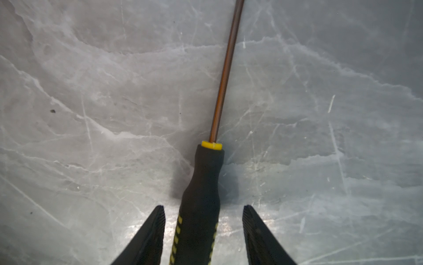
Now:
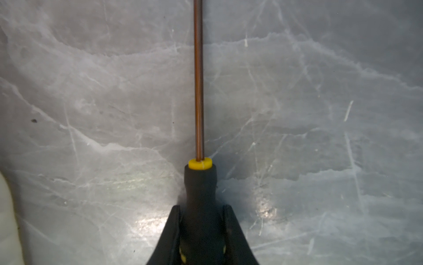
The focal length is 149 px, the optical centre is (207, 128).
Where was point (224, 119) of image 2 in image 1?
[225, 110]
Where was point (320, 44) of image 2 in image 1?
[306, 47]
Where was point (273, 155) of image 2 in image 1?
[268, 142]
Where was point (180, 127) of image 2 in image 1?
[186, 117]
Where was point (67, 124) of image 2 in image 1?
[83, 115]
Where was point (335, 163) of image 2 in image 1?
[321, 149]
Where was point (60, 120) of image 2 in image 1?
[77, 111]
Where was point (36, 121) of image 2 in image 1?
[54, 111]
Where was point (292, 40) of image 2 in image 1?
[283, 43]
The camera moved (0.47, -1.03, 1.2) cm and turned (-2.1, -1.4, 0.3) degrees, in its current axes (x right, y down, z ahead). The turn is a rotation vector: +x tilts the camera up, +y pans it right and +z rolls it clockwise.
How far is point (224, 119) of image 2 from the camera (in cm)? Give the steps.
In image 1: (225, 110)
Lens distortion: small
With the camera's turn undone = (225, 110) rotated by (2.1, 1.4, -0.3) degrees = (229, 104)
Parallax in y = 104 − 119 = -15 px
Pixels from centre = 104 − 128 = -24 px
Depth = (focal length × move down − pixels from centre × move ahead) / parallax = (149 × (-1.03) − (-24) × 1.2) / (-15) = (-153.47 − (-28.8)) / (-15) = -124.67 / (-15) = 8.3 cm
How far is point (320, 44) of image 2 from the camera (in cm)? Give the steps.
In image 1: (306, 47)
Lens distortion: small, but non-square pixels can throw off triangulation
Estimated depth ≈ 8.4 cm
